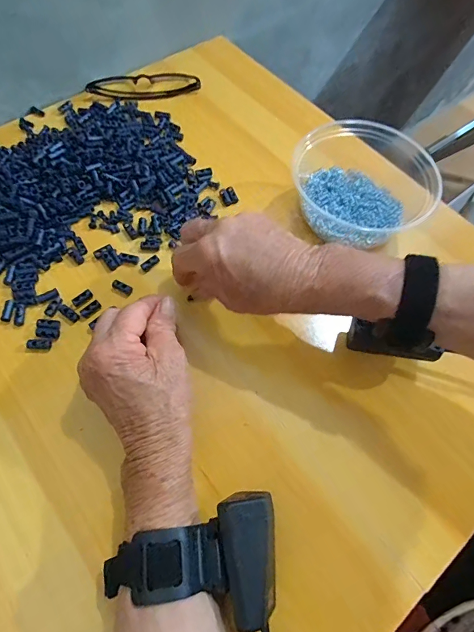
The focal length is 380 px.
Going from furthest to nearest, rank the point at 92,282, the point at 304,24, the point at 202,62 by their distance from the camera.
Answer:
the point at 304,24 → the point at 202,62 → the point at 92,282

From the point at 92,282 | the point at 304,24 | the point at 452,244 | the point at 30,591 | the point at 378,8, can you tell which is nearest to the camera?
the point at 30,591

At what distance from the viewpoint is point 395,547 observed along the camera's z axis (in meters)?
0.27

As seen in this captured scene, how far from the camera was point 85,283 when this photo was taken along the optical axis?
354 mm

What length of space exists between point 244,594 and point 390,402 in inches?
7.14

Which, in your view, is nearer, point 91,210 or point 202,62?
point 91,210

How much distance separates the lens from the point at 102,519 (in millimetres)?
273

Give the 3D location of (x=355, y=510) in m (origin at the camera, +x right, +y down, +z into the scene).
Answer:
(0.087, 0.143, 0.284)

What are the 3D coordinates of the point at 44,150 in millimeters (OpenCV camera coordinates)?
(-208, -178, 415)

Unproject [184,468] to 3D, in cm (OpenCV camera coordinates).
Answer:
(-3.4, 10.0, 25.1)

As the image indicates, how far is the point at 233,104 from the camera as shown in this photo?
0.48m

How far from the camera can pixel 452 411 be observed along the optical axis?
0.32m

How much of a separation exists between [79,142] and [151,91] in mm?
124

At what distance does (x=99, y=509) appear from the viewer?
27.6 cm

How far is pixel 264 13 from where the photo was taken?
57.6 cm

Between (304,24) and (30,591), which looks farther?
(304,24)

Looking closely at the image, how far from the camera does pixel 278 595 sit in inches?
10.11

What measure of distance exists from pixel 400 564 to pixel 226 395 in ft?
0.56

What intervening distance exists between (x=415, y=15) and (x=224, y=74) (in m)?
0.58

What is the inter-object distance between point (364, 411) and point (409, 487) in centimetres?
6.3

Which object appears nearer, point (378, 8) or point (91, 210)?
point (91, 210)

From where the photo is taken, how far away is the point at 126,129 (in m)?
0.44

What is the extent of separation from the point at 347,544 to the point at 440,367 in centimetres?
16.5
